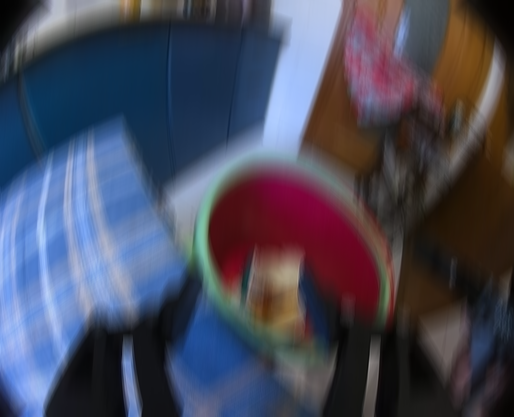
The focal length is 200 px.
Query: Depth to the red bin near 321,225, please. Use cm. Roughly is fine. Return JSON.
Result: {"estimate_cm": 32}
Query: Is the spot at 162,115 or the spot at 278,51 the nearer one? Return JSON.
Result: {"estimate": "spot at 162,115"}
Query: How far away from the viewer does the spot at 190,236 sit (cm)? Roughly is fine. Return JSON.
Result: {"estimate_cm": 78}
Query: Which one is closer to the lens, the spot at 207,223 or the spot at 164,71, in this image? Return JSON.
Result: {"estimate": "spot at 207,223"}
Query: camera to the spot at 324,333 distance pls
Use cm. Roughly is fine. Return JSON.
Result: {"estimate_cm": 7}
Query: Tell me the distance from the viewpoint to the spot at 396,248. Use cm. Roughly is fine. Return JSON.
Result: {"estimate_cm": 90}
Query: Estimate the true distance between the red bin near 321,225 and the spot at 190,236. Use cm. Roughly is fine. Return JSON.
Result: {"estimate_cm": 59}
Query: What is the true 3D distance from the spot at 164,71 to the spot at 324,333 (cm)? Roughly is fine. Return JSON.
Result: {"estimate_cm": 74}
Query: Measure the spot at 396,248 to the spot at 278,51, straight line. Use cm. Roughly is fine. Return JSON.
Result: {"estimate_cm": 134}
